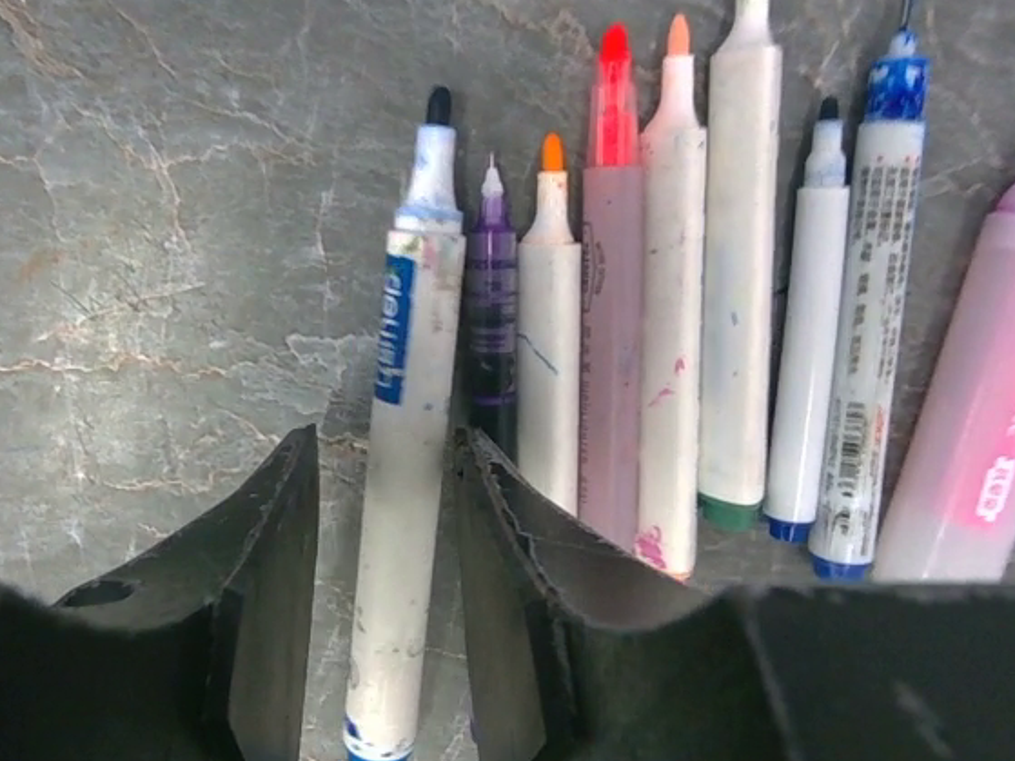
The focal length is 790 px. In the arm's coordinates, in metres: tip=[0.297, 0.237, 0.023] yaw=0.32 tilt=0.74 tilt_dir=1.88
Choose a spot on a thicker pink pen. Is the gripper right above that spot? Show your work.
Thicker pink pen: pixel (1012, 373)
Where the gripper would land: (387, 443)
Offset right in the image ≈ 0.118 m
Offset up in the image ≈ 0.013 m
Image right, in the arm's axes = (cos(yaw), sin(yaw)) = (cos(0.32), sin(0.32)) = (0.949, 0.315)
Image up, in the arm's axes = (-sin(yaw), cos(yaw)) = (-0.315, 0.949)
Move = offset right * image right + offset up * image up = 0.118 * (0.949, 0.315) + 0.013 * (-0.315, 0.949) = (0.108, 0.050) m
New position = tip + move = (0.297, 0.237) + (0.108, 0.050) = (0.405, 0.287) m
Distance to move = sqrt(0.108^2 + 0.050^2) = 0.119 m
Lined up (within 0.02 m)? 0.119 >= 0.02, so no
